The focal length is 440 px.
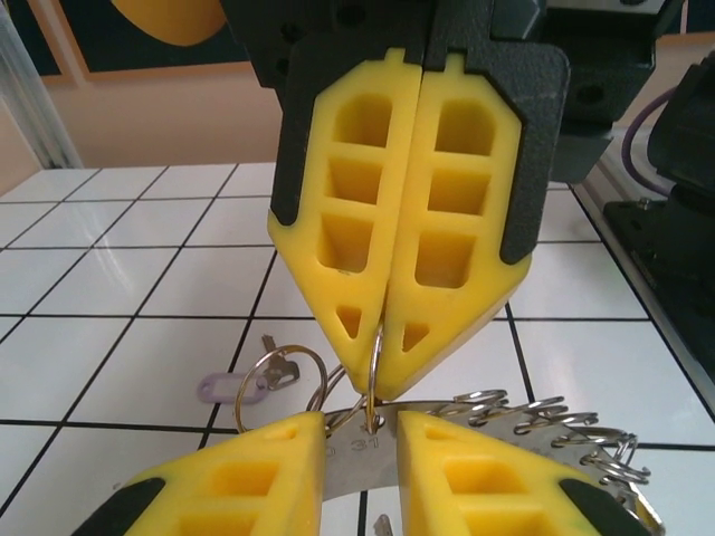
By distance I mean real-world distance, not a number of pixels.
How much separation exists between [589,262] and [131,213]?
477 millimetres

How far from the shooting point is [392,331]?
0.083 m

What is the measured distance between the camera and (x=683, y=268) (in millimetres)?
331

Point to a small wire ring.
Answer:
(369, 407)

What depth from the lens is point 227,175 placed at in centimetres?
56.6

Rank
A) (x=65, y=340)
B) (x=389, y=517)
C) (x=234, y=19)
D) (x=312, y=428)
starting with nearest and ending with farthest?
(x=312, y=428)
(x=234, y=19)
(x=389, y=517)
(x=65, y=340)

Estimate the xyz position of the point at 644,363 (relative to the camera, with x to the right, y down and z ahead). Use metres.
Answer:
(0.190, 0.061, 0.288)

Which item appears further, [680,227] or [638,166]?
[638,166]

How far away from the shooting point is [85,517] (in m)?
0.237

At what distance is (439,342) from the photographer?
0.082 meters

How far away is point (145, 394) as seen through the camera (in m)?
0.299

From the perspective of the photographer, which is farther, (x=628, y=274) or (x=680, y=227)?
(x=628, y=274)

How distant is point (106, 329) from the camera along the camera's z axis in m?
0.353

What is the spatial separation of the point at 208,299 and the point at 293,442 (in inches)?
12.55

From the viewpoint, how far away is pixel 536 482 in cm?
6.4

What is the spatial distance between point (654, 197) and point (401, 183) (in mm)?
478

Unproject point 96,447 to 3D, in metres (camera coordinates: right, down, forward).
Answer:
(-0.160, 0.109, 0.270)

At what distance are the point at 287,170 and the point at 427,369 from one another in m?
0.048
